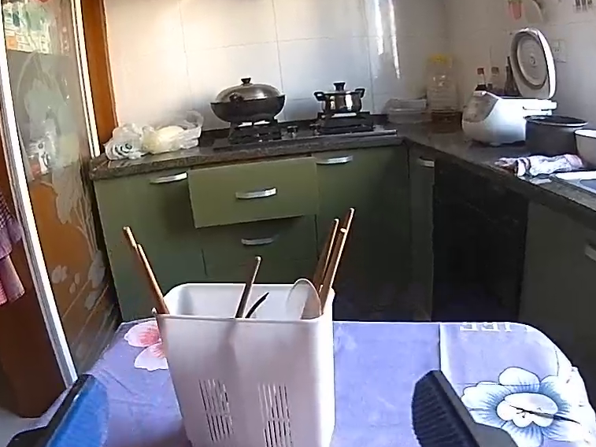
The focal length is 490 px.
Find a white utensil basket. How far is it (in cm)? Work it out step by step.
Location: (251, 382)
Opposite edges: (171, 374), (333, 374)
Span in the image = 333 - 171 = 162 px
True span ~ 13.8 cm
Distance from the camera = focal length * true span / span in the image = 490 * 13.8 / 162 = 41.7 cm
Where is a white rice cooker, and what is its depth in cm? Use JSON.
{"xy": [492, 119], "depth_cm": 137.6}
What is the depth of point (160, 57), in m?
2.19
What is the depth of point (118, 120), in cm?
227.5
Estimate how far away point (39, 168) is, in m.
1.43
